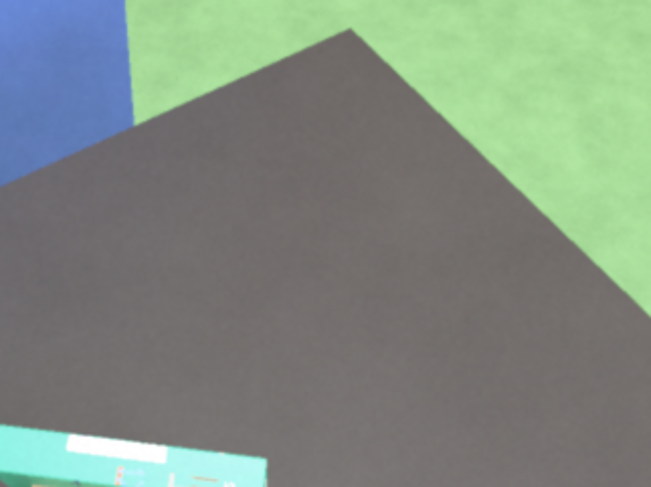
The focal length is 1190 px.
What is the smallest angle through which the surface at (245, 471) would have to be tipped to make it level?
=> About 18 degrees
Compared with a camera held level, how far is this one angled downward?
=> About 51 degrees
